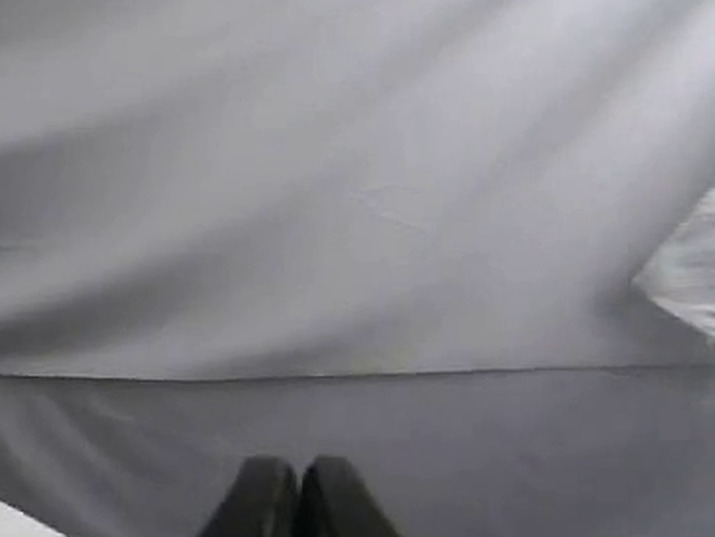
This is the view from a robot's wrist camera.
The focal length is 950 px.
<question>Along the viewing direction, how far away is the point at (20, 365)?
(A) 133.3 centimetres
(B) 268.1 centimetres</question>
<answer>A</answer>
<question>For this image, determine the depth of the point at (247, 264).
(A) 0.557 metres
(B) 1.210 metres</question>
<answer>B</answer>
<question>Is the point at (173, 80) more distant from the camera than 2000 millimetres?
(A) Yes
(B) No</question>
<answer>B</answer>
